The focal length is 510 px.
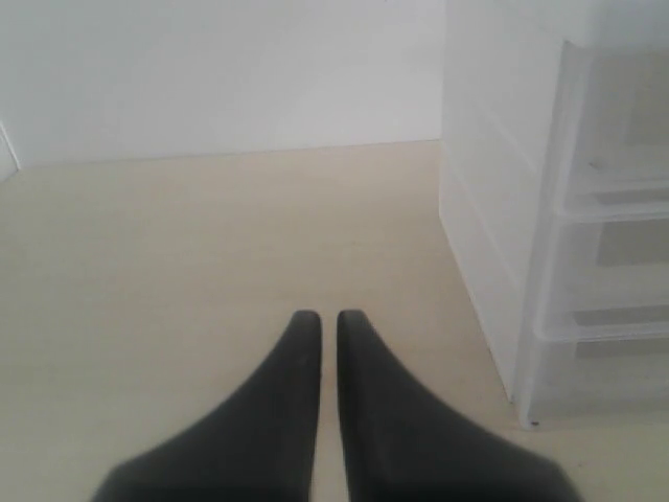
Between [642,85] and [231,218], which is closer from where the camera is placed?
[642,85]

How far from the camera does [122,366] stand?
0.366 metres

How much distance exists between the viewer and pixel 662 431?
0.285m

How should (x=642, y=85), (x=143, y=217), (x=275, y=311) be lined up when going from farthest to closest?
(x=143, y=217), (x=275, y=311), (x=642, y=85)

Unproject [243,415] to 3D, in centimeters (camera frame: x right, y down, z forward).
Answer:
(-1.3, 2.7, 7.5)

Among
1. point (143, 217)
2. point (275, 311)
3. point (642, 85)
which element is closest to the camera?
point (642, 85)

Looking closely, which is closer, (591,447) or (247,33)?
(591,447)

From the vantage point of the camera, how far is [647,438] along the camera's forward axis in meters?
0.282

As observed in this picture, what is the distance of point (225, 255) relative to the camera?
0.471 meters

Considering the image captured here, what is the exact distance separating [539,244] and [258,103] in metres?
0.456

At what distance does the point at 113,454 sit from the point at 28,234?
325 mm

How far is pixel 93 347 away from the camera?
1.260ft

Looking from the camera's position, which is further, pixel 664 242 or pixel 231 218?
pixel 231 218

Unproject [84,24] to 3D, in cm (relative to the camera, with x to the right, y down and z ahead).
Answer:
(-28.1, -22.9, 58.7)

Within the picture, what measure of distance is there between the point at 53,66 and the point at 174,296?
1.208 ft

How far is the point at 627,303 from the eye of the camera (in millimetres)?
261

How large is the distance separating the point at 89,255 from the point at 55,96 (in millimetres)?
258

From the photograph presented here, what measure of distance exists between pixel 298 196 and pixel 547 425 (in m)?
0.337

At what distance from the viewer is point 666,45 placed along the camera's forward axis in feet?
0.649

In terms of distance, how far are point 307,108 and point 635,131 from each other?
45.9 centimetres

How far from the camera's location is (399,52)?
1.960 feet

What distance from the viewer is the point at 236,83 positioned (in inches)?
24.43

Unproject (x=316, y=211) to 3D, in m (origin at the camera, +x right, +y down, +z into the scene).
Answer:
(-0.017, -0.016, 0.523)
